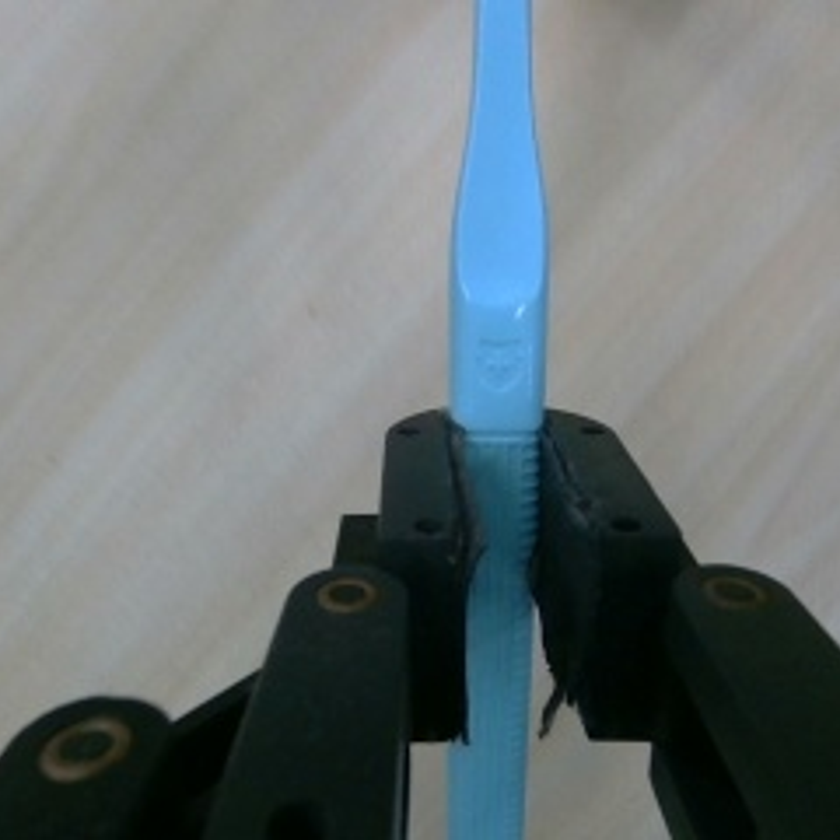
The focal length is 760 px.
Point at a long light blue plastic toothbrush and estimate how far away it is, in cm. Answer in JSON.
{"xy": [498, 260], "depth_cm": 9.2}
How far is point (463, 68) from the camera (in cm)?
18.6
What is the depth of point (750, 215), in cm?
18.0
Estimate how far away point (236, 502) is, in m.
0.188
